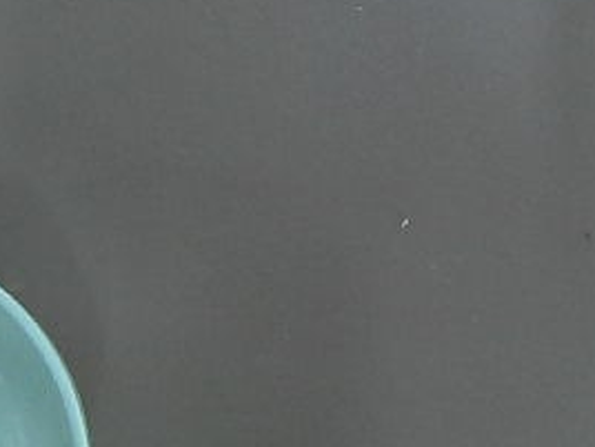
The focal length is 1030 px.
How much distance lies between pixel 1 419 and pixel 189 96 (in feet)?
0.386

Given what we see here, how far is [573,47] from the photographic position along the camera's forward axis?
333 mm

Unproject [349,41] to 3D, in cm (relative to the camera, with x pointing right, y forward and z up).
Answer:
(1.7, 33.6, 6.0)

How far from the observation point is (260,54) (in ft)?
1.104

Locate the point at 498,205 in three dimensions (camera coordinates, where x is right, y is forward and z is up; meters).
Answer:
(0.065, 0.331, 0.006)

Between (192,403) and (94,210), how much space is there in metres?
0.070

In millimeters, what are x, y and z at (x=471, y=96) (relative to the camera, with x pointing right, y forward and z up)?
(57, 334, 41)

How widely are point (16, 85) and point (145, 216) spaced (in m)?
0.061

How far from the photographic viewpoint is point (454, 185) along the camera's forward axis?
332 millimetres

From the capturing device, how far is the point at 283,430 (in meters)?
0.329

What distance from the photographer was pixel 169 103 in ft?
1.104

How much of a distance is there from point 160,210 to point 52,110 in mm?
49

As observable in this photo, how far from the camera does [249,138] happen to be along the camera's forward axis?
0.335 m

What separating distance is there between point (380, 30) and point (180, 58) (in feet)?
0.219

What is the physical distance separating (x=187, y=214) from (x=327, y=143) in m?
0.051

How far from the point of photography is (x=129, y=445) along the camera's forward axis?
12.98 inches

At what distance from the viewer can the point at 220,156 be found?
335mm

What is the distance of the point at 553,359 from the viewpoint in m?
0.327
